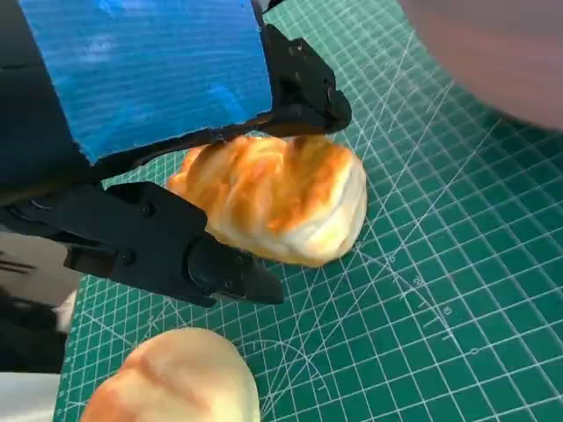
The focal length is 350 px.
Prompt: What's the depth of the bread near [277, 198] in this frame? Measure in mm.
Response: ~144 millimeters

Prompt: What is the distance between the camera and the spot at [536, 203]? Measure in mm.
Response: ~141 millimeters

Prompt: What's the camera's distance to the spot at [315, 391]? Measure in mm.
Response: ~141 millimeters

